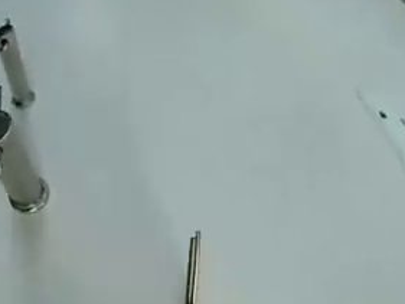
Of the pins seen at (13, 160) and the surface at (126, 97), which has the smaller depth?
The pins seen at (13, 160).

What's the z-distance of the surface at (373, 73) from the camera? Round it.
33 cm.

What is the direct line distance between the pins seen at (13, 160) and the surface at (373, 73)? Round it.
38 cm.

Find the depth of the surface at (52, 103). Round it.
20 cm.

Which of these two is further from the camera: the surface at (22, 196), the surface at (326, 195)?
The surface at (326, 195).

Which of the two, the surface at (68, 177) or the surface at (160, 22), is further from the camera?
The surface at (160, 22).

